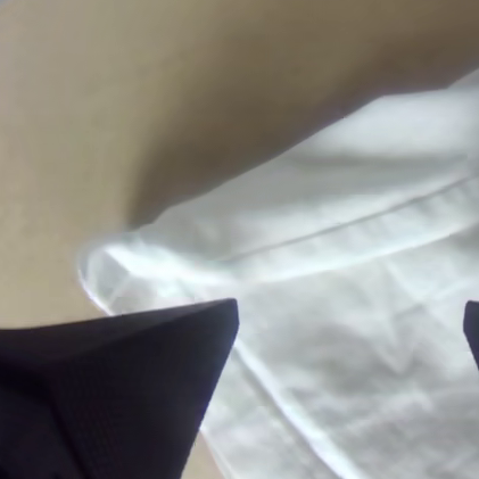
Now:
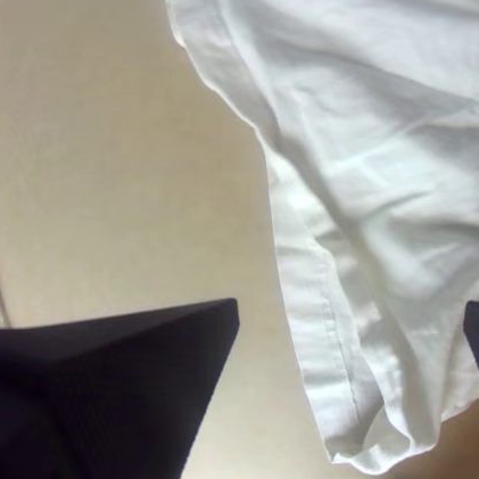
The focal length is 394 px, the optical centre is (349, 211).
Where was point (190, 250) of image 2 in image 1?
out of view
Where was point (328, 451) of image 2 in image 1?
out of view
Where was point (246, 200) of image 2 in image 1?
out of view
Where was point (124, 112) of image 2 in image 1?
hidden
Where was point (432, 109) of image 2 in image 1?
out of view
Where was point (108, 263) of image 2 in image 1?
out of view
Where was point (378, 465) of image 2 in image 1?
out of view
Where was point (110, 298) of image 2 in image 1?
out of view
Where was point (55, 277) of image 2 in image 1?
out of view
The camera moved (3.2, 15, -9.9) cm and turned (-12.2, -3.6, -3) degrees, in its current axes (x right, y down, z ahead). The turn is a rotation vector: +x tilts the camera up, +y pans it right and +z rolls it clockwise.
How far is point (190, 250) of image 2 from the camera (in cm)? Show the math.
Same point in image 1: out of view, so can't triangulate
Depth by eye: about 23.9 cm
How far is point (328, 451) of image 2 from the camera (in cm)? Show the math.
Same point in image 1: out of view, so can't triangulate
Depth by eye: about 23.8 cm
